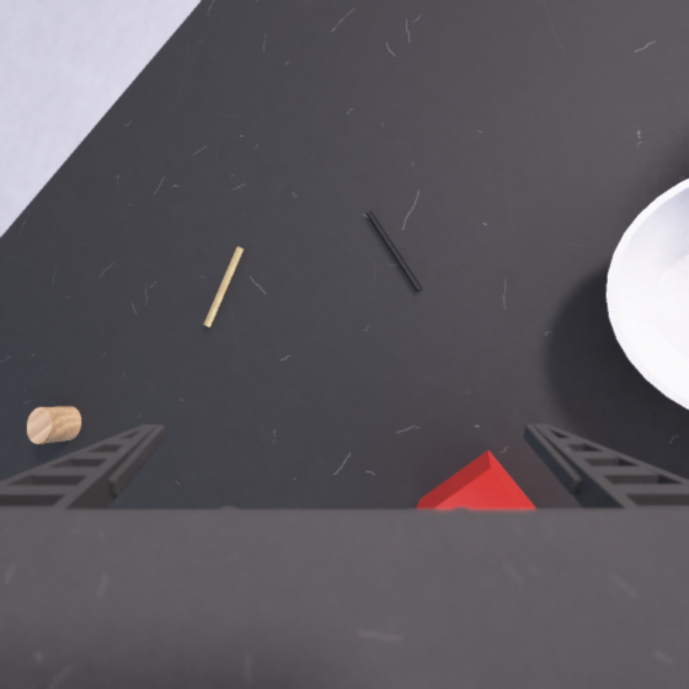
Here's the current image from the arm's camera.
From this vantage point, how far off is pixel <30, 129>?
about 65.2 in

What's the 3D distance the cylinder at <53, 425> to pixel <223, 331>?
about 6.0 in

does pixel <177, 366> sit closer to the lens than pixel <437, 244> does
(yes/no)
no

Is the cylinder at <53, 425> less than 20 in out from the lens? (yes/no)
yes

